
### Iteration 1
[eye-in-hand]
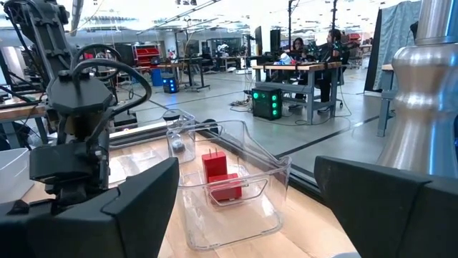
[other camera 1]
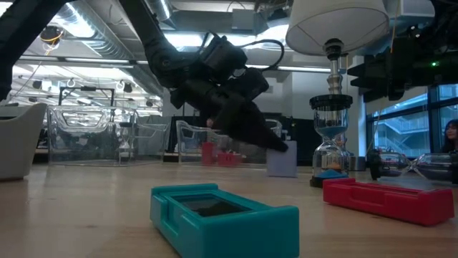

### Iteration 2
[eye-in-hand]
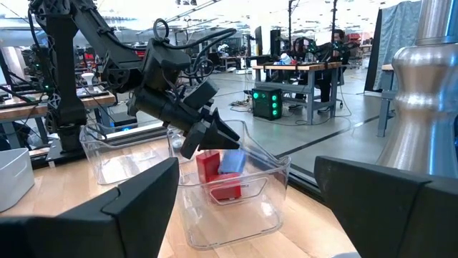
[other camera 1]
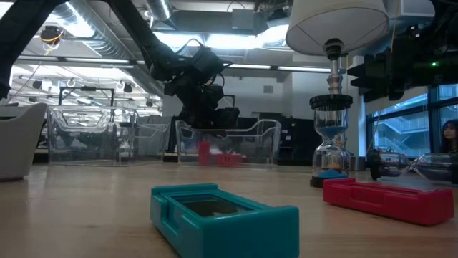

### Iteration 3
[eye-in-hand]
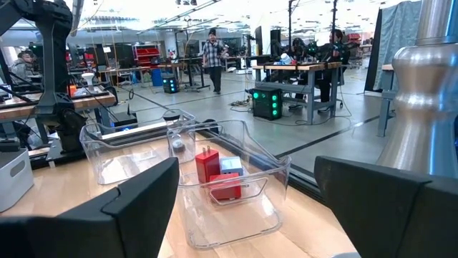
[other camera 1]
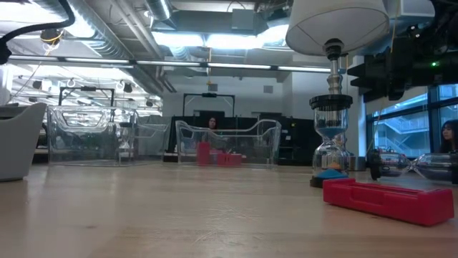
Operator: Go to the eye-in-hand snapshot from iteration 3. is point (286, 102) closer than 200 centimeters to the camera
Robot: No
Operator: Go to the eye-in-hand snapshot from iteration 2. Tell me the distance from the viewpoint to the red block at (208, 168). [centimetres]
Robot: 47 centimeters
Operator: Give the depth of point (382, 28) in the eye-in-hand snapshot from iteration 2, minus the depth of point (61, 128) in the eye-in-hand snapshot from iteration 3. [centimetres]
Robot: 397 centimeters
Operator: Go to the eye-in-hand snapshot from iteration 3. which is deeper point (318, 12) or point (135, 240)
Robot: Point (318, 12)
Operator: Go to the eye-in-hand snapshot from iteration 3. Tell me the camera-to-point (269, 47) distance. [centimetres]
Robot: 350 centimeters
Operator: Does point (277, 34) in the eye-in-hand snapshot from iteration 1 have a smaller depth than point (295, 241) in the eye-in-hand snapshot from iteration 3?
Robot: No
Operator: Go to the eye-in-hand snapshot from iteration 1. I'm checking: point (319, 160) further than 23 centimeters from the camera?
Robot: No
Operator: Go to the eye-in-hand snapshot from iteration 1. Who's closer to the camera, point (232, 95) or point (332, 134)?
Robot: Point (332, 134)
